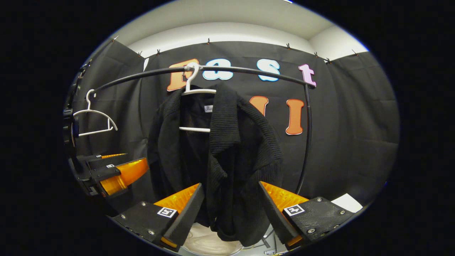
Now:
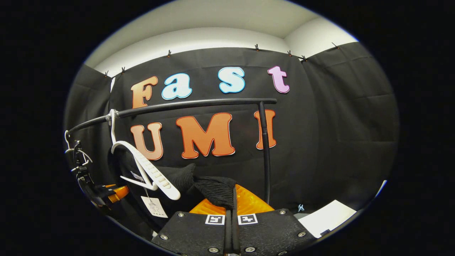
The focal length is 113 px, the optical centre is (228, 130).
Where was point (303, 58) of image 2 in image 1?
[327, 60]
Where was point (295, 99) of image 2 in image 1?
[321, 95]
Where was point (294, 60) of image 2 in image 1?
[320, 61]
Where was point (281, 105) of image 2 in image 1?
[309, 98]
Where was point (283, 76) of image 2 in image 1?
[311, 74]
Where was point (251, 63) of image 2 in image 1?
[284, 59]
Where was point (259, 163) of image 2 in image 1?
[286, 148]
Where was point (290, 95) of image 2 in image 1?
[316, 91]
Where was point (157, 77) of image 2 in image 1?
[197, 59]
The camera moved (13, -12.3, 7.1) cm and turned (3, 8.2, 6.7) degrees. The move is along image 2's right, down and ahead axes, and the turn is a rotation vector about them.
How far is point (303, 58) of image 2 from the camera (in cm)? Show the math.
In image 1: (327, 60)
Lens distortion: too large to triangulate
Depth by eye ≈ 93.0 cm
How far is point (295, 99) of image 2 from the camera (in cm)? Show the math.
In image 1: (321, 95)
Lens distortion: too large to triangulate
Depth by eye ≈ 85.5 cm
